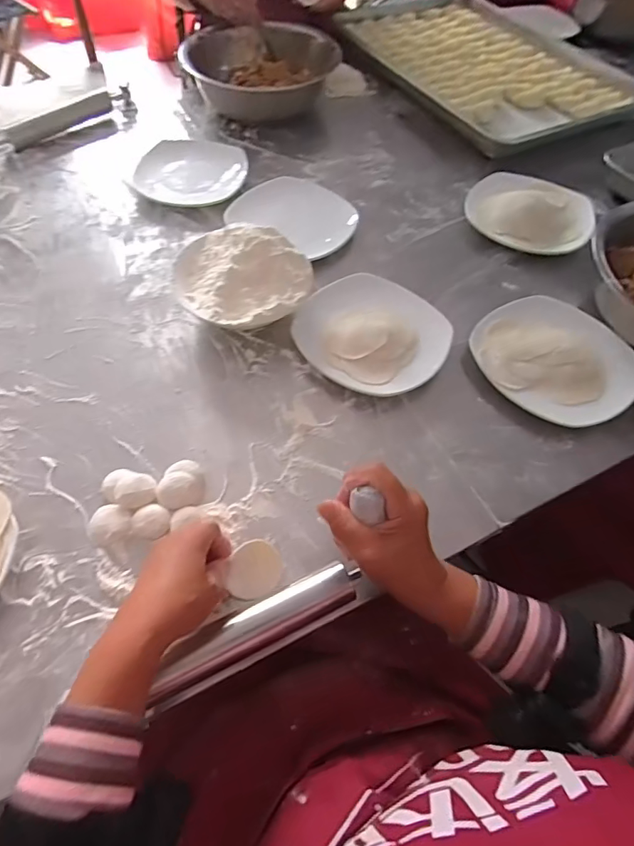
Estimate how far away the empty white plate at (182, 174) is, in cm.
75.5
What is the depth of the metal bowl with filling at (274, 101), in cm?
88.1
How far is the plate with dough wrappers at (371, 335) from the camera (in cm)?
57.2
